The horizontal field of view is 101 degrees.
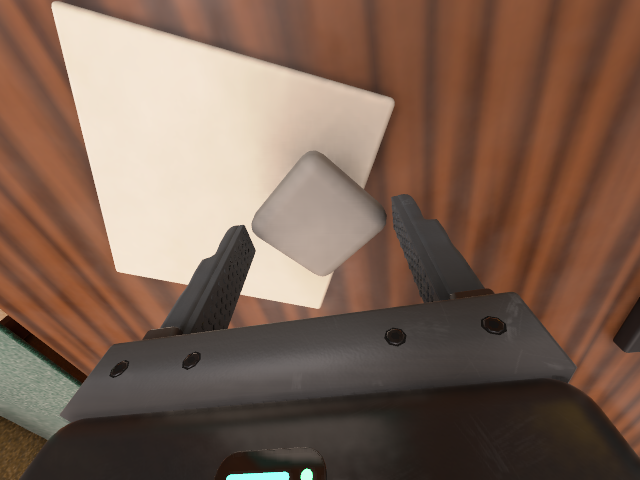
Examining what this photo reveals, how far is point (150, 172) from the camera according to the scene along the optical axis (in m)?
0.195

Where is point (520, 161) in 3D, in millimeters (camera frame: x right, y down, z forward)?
(145, -57, 193)

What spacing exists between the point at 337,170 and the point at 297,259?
0.058 m

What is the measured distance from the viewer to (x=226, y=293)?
4.79 inches

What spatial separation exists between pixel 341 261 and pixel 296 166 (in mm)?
62

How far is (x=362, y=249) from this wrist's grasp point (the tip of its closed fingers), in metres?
0.096

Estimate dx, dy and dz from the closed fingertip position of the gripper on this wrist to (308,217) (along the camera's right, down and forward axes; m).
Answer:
(-0.005, -0.004, -0.011)

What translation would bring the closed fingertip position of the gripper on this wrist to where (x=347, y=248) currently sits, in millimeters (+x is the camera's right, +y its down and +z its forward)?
(17, 13, 0)

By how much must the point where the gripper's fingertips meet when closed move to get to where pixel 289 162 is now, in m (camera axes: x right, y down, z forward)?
(-0.021, -0.046, 0.034)

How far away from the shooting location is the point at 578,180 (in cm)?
20.0

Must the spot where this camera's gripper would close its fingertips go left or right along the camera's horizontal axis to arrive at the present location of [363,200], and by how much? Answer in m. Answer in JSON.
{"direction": "right", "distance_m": 0.024}

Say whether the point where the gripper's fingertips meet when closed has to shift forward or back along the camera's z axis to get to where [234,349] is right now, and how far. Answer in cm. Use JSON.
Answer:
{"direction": "back", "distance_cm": 8.7}

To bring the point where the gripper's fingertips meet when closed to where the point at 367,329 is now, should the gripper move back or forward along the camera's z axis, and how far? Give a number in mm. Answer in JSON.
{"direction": "back", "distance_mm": 91}

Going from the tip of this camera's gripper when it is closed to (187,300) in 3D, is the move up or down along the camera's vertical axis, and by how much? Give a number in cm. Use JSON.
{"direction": "down", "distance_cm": 3.3}

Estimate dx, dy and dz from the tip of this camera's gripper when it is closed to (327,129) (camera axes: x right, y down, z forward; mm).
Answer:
(6, -64, 21)

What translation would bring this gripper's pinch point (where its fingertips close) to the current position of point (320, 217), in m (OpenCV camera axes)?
(0.001, -0.004, -0.011)

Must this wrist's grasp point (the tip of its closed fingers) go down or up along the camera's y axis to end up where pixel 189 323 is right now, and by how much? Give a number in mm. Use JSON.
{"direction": "down", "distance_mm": 39}

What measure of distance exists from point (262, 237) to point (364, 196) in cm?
6.1

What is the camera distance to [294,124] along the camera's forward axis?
0.174 metres

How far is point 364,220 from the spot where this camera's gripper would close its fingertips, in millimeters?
27
